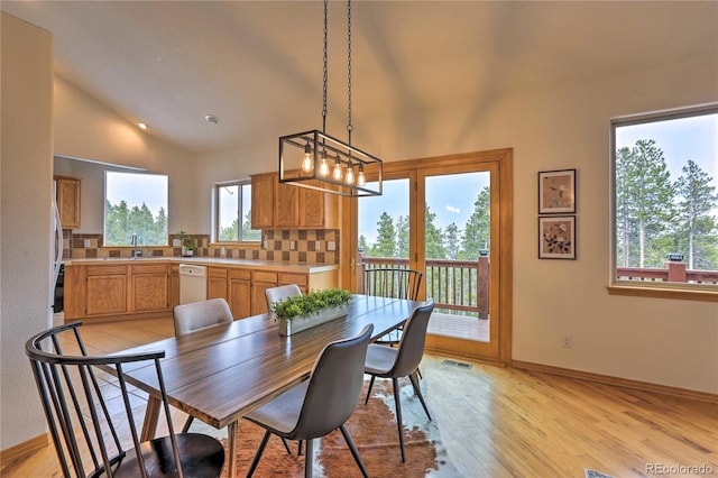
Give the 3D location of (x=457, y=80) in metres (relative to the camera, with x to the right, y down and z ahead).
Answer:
(0.95, -1.54, 3.22)

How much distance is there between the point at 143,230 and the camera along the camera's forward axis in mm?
5621

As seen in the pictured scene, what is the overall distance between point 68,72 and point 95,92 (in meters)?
0.34

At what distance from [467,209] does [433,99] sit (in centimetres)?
121

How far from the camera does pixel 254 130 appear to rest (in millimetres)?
4742

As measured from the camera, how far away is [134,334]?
4258 mm

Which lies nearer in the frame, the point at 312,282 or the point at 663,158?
the point at 663,158

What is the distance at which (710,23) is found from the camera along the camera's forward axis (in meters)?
2.40

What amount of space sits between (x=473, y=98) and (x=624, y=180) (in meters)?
1.57

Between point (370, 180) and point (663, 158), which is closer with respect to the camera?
point (663, 158)

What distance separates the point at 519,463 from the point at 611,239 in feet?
6.98

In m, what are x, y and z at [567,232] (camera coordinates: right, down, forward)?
(1.92, -0.06, 3.07)

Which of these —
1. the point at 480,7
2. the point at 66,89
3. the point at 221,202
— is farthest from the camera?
the point at 221,202

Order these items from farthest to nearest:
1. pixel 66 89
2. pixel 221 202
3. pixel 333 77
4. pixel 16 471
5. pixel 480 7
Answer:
1. pixel 221 202
2. pixel 66 89
3. pixel 333 77
4. pixel 480 7
5. pixel 16 471

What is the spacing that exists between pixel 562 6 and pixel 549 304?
2.45 metres

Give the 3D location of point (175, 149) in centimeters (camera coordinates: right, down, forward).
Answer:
(-313, -152, 568)

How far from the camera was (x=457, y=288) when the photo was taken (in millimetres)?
3650

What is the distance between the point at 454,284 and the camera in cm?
365

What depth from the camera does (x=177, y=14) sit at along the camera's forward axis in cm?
310

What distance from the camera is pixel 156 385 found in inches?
48.4

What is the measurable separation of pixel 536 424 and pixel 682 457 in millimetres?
753

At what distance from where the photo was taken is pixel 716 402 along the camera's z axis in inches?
101

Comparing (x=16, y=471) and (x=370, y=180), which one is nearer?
(x=16, y=471)
